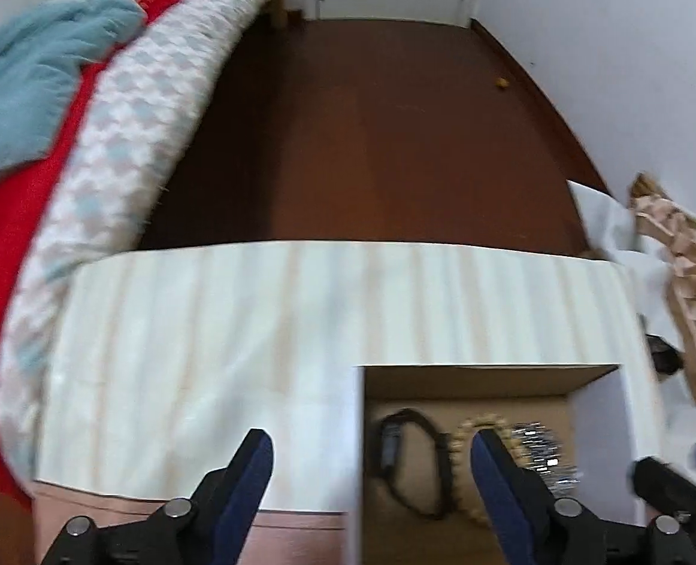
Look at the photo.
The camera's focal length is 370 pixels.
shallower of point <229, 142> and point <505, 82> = point <229, 142>
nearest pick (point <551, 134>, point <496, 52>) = point <551, 134>
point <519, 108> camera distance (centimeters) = 124.5
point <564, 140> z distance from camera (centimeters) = 111.1
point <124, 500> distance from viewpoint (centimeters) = 19.1
